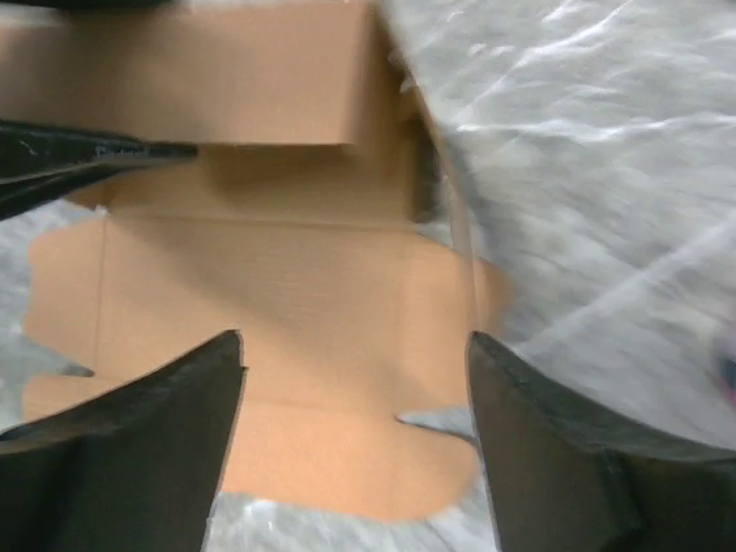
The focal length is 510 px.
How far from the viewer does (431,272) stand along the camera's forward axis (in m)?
0.241

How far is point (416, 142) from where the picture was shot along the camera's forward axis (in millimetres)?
242

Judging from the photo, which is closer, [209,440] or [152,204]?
[209,440]

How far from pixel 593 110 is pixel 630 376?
0.115 metres

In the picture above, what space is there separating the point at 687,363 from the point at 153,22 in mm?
244

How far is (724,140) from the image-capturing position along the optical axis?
20.6 centimetres

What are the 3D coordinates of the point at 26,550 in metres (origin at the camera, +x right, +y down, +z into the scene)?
(-0.041, 0.033, 0.062)

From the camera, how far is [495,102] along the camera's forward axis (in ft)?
0.758

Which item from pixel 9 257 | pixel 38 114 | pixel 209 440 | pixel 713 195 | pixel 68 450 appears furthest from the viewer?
pixel 9 257

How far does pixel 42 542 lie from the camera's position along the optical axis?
0.206ft

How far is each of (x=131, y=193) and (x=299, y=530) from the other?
0.667 feet

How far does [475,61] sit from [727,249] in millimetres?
133

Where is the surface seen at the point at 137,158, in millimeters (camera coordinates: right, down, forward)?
(-76, -39, 170)

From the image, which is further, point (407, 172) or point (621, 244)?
point (407, 172)

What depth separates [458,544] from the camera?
24.0 cm

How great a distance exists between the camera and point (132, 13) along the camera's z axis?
17.9cm

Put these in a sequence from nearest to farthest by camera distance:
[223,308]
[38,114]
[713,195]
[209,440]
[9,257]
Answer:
[209,440]
[38,114]
[713,195]
[223,308]
[9,257]

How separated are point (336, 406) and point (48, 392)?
0.180m

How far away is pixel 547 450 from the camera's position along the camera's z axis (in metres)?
0.082

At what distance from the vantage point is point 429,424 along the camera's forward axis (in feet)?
0.796

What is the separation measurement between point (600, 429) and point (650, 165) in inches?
6.85

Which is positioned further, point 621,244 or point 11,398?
point 11,398

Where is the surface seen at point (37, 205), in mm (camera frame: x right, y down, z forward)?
(-122, -26, 188)
